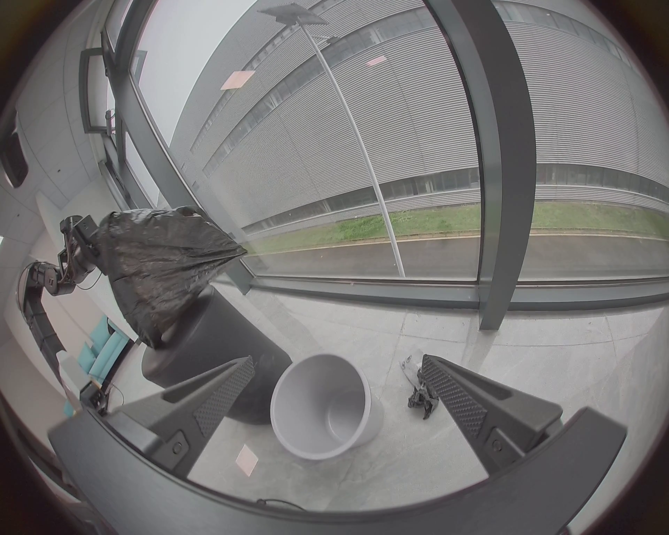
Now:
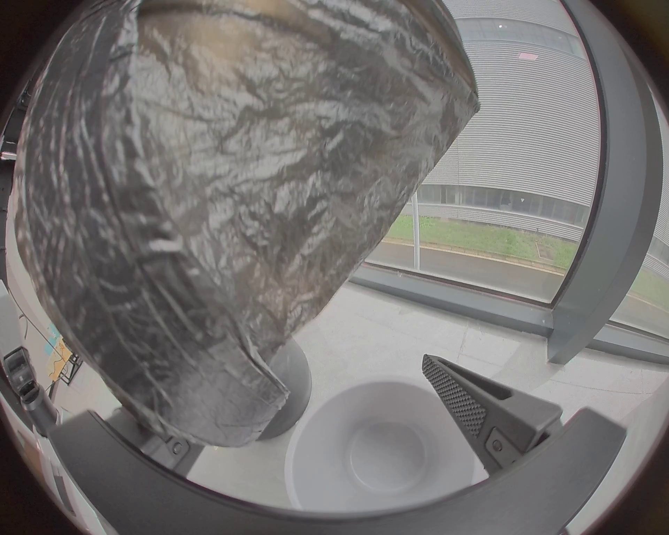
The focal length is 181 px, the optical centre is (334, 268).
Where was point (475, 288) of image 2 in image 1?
[408, 282]
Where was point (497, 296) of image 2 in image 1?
[426, 285]
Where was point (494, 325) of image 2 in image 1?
[428, 307]
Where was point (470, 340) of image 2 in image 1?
[408, 323]
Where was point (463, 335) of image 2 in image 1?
[402, 320]
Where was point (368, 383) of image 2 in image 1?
[309, 357]
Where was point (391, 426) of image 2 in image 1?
[351, 393]
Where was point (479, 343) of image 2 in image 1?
[415, 324]
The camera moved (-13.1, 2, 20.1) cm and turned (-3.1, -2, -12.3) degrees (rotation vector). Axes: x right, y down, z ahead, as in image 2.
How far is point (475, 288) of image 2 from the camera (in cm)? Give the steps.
In image 1: (408, 282)
Lens distortion: too large to triangulate
Depth ≈ 46.4 cm
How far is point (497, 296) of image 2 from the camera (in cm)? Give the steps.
In image 1: (426, 285)
Lens distortion: too large to triangulate
Depth ≈ 41.7 cm
